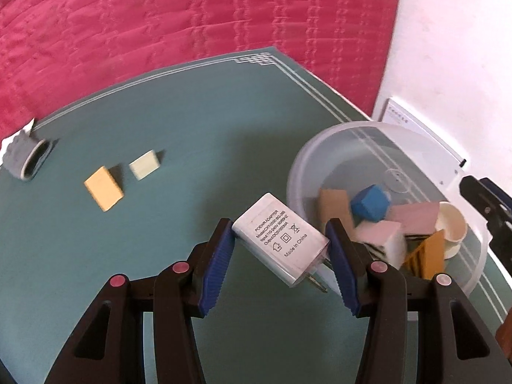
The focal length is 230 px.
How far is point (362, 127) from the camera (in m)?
0.262
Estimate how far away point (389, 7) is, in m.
0.583
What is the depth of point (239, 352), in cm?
12.2
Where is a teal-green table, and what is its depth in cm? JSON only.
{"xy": [192, 126], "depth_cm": 29.0}
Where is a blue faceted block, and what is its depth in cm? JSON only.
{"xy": [371, 202], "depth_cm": 19.5}
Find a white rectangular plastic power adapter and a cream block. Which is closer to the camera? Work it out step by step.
White rectangular plastic power adapter: pixel (280, 238), depth ≈ 10.4 cm
Cream block: pixel (144, 165), depth ≈ 21.8 cm
Compare the depths: 10.4 < 21.8
Answer: white rectangular plastic power adapter
